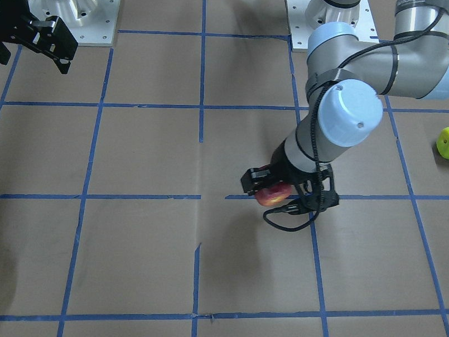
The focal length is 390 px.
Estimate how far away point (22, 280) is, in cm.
75.1
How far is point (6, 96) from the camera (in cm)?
95.8
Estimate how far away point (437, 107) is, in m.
1.000
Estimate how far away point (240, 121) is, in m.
0.953
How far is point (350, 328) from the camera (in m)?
0.739
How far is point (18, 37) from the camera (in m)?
0.491
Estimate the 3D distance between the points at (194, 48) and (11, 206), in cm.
58.5
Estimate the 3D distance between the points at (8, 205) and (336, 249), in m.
0.699
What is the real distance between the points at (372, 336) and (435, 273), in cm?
19.1
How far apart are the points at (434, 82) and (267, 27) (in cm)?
63.6
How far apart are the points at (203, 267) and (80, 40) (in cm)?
68.4
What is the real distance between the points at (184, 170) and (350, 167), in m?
0.386
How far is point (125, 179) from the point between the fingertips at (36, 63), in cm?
35.7
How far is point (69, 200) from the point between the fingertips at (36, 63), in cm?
35.9
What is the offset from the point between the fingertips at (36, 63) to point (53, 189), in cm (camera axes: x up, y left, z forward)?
-22.3, 9.6, 26.5
